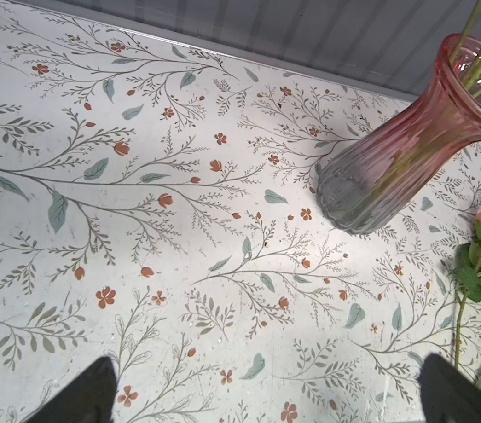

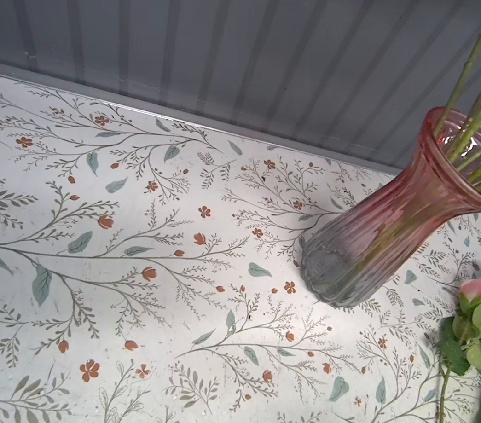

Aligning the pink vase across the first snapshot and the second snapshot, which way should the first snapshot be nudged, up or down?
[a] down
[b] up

a

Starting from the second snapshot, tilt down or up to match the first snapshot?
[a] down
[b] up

a

